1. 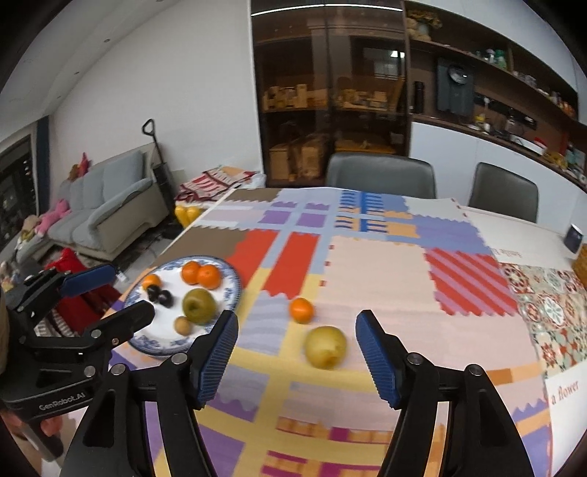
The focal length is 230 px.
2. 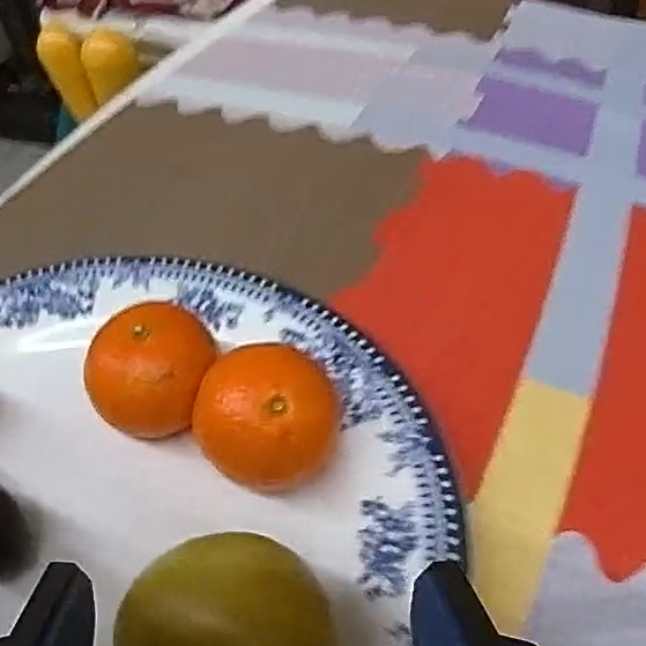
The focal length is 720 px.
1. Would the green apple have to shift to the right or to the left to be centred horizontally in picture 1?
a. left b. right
b.
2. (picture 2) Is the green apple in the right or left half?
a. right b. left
b.
